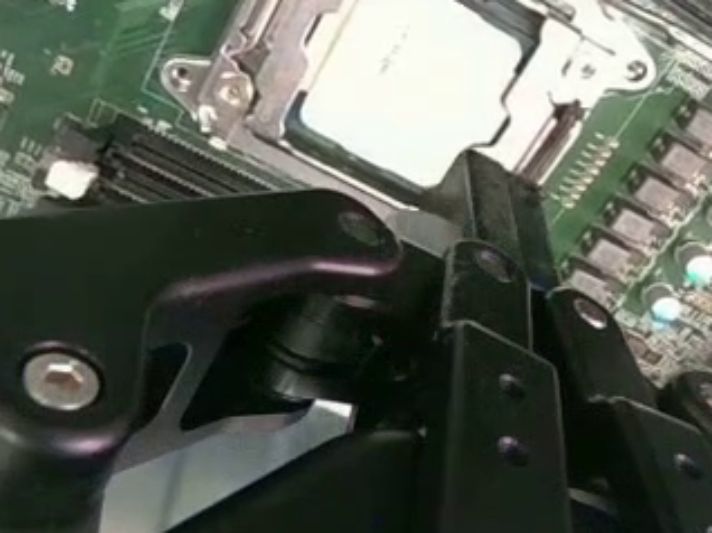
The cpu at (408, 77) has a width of 4.5 cm.
